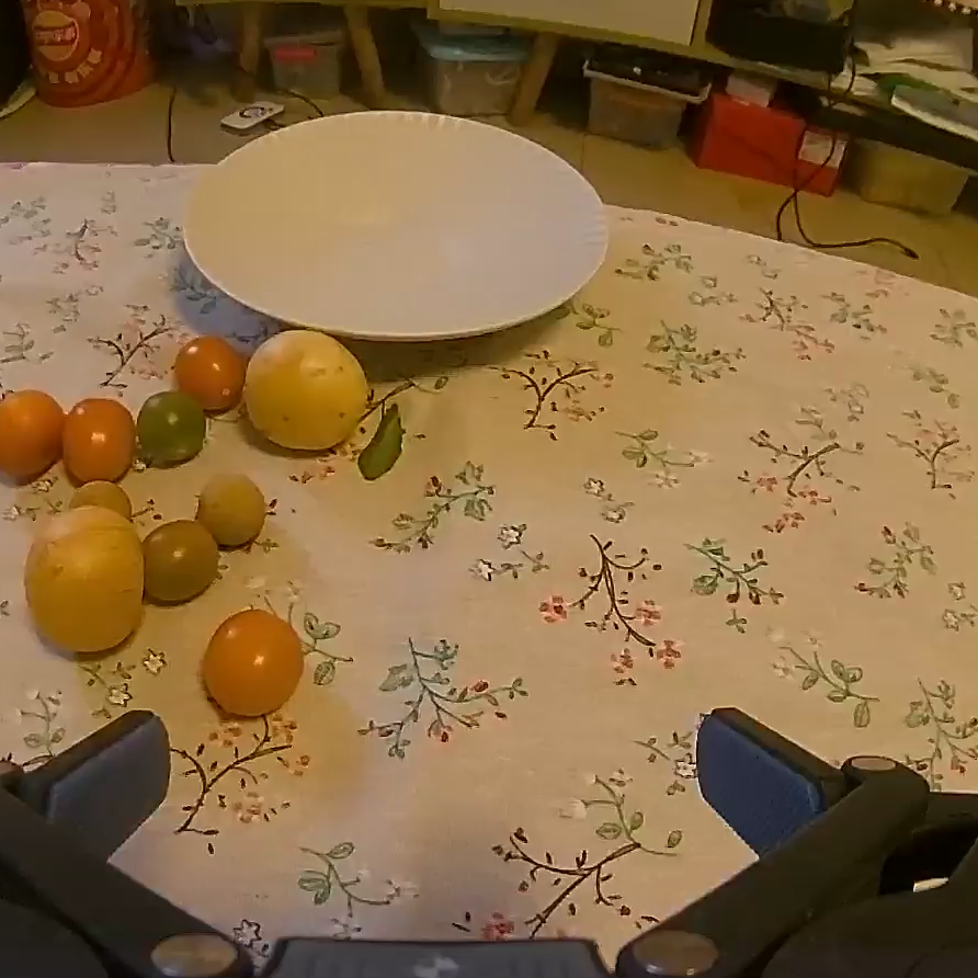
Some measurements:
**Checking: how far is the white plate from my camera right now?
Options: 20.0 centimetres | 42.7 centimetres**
42.7 centimetres

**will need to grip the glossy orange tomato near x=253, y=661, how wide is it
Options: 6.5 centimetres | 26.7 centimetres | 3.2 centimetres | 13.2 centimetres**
3.2 centimetres

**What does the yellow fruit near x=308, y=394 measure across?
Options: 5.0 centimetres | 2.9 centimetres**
5.0 centimetres

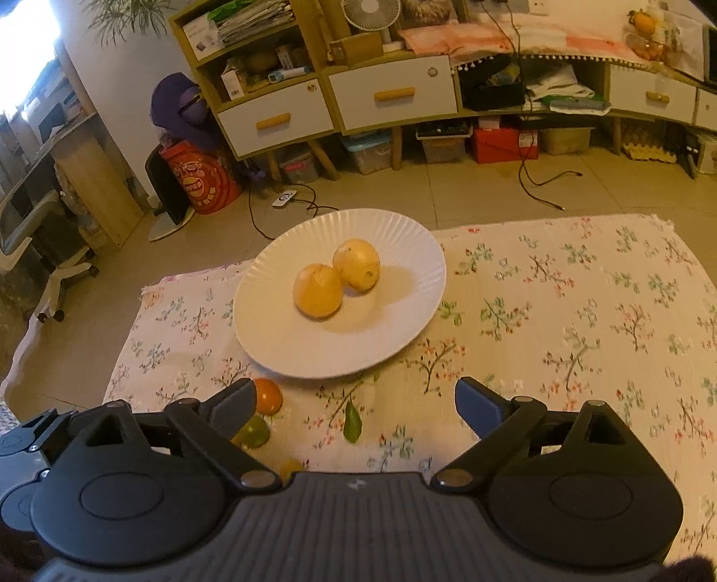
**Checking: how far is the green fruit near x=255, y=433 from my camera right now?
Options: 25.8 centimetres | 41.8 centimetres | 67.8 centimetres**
25.8 centimetres

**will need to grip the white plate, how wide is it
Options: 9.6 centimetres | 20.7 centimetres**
20.7 centimetres

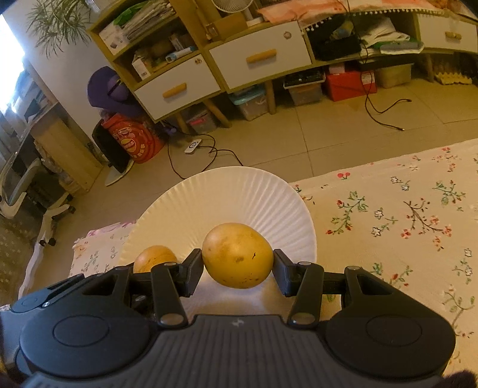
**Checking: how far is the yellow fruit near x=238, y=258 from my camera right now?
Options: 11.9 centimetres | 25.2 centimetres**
11.9 centimetres

